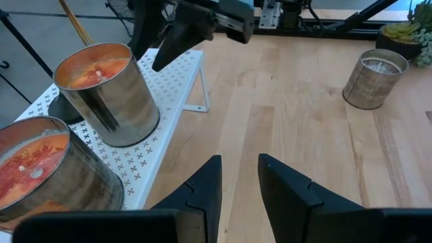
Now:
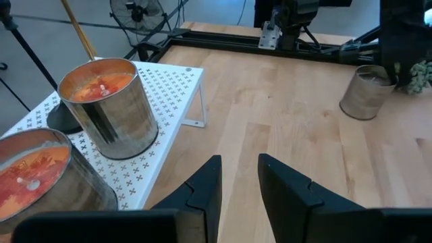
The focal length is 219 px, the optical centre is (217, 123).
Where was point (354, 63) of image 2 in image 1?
[360, 38]
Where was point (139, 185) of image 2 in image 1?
[143, 170]
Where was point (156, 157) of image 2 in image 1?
[159, 142]
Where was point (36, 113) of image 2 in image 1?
[37, 105]
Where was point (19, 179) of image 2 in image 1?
[21, 168]
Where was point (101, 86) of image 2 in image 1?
[97, 72]
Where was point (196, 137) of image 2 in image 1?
[200, 122]
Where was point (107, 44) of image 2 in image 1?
[105, 35]
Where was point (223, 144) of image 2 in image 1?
[226, 128]
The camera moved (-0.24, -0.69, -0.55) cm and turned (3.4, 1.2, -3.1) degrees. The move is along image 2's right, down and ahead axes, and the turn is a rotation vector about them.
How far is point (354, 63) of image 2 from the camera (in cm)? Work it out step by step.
Same point in image 1: (360, 38)
Lens distortion: small
Corrected for the turn = (360, 38) rotated by (-3.4, -1.2, 3.1) degrees = (355, 61)
Shift in y = 61 - 63 = -2 px, too small to triangulate
Depth by eye ≈ 61.1 cm
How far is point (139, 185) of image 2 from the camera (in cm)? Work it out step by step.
Same point in image 1: (143, 170)
Lens distortion: small
Corrected for the turn = (143, 170) rotated by (-3.4, -1.2, 3.1) degrees = (134, 180)
Shift in x = 134 - 139 = -5 px, too small to triangulate
Depth by eye ≈ 22.9 cm
